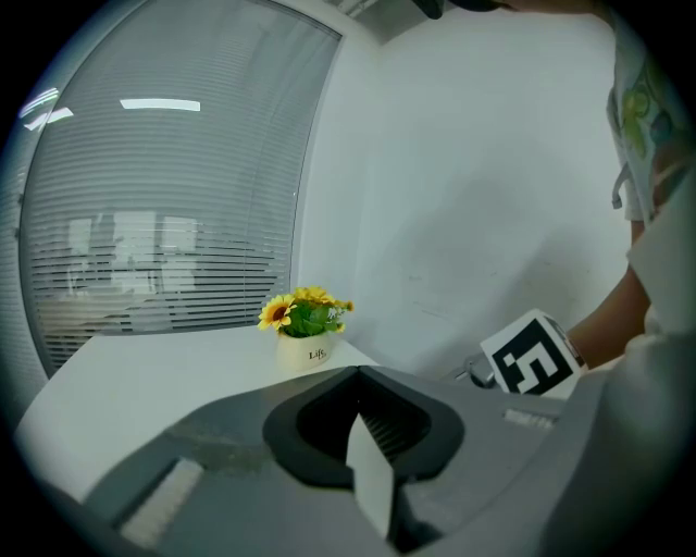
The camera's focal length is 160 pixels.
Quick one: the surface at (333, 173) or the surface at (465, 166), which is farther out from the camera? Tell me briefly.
The surface at (333, 173) sits farther back.
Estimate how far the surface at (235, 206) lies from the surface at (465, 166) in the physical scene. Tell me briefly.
approx 736mm
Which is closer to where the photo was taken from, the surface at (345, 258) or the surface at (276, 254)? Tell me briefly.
Closer: the surface at (276, 254)
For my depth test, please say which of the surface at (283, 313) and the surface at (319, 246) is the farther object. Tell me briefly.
It would be the surface at (319, 246).
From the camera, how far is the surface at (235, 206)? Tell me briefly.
It's 429mm away.
